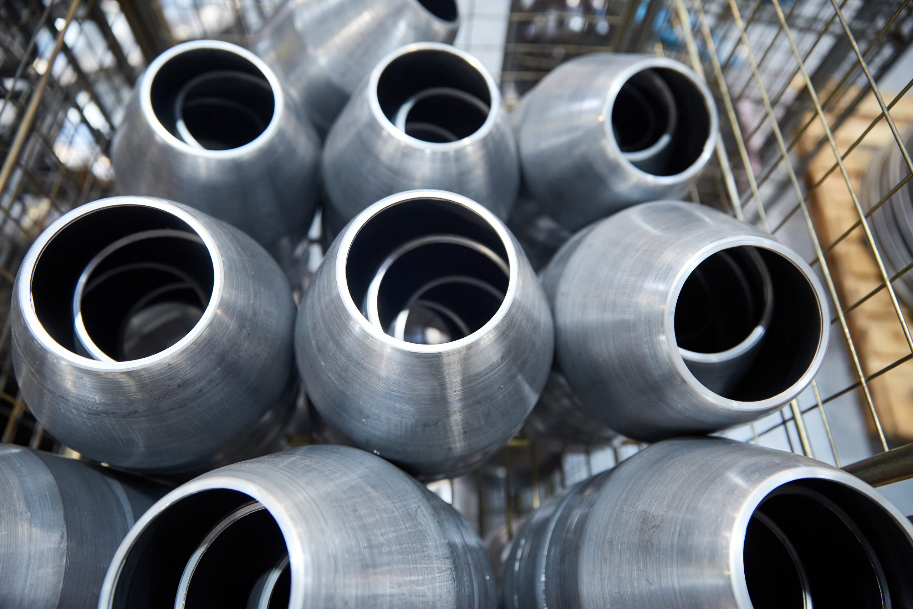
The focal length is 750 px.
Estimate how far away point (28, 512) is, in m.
0.252
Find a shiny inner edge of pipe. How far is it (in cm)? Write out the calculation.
Position in the image: (123, 282)
Edges: (32, 300), (213, 265)
Apparent span = √((213 − 32)² + (300 − 265)²) = 184 px
True span ≈ 8.1 cm
Depth = focal length × true span ÷ apparent span = 750 × 8.1 ÷ 184 = 33.0 cm
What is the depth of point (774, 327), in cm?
30.3
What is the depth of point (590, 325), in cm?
28.7
